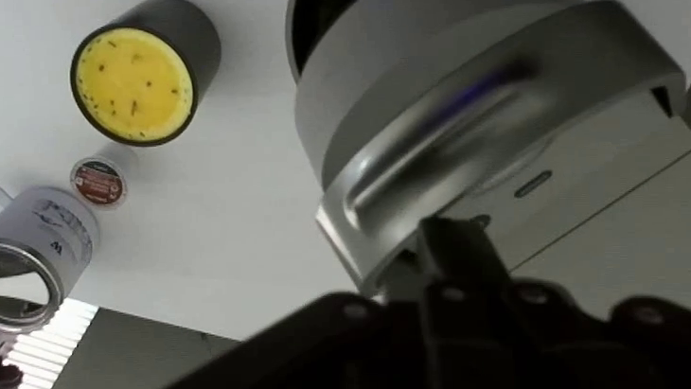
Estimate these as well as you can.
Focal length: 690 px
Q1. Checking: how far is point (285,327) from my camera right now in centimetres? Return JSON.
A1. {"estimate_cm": 11.5}

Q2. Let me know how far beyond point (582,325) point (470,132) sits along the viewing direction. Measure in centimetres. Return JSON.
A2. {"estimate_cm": 9.0}

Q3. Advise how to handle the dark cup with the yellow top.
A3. Grip its sides and keep it upright.

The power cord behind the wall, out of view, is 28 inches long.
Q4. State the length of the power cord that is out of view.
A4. 28 inches

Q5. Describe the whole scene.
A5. A white surface holds a dark cup with a speckled yellow top, a small pod-like item with a reddish-brown top, and a pale can-like container with dark markings. A large silver and grey appliance fills much of the upper right. Dark gripper parts show along the bottom edge.

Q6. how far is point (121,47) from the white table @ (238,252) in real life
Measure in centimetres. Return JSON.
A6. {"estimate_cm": 24.8}

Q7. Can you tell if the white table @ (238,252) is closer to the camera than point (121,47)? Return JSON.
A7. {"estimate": false}

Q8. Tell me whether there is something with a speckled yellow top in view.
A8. Yes, there is.

